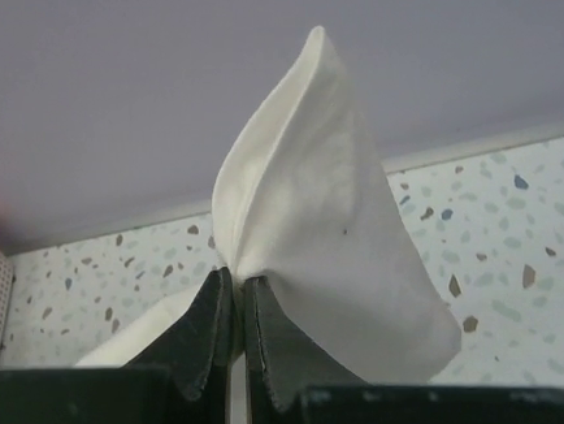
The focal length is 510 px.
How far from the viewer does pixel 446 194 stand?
2.087ft

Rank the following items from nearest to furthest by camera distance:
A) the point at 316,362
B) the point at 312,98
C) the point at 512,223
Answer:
the point at 316,362 → the point at 312,98 → the point at 512,223

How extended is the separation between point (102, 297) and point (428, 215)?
1.519 ft

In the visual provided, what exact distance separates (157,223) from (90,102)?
229 mm

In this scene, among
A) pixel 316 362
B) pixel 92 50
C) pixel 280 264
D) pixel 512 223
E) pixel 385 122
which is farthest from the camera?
pixel 385 122

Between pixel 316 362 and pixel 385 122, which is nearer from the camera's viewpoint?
pixel 316 362

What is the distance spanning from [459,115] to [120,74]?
1.323ft

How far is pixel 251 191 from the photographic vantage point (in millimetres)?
151

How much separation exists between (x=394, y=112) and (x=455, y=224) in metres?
0.151

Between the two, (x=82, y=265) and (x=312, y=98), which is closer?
(x=312, y=98)

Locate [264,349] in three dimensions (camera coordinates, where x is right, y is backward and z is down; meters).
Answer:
(-0.003, -0.087, 0.023)

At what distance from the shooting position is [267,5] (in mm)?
494

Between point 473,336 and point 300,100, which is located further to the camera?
point 473,336

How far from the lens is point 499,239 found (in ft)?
1.927

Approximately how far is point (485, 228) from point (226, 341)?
1.831ft

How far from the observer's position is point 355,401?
3.3cm

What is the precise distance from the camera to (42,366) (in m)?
0.697

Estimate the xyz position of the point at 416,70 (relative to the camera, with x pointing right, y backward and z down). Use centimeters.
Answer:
(14.7, -57.6, -15.5)

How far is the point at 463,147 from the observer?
662 mm

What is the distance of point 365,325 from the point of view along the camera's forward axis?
0.176 m

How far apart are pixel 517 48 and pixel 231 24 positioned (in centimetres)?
30.1

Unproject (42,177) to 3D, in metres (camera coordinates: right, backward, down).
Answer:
(-0.345, -0.711, -0.050)

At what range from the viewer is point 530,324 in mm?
533
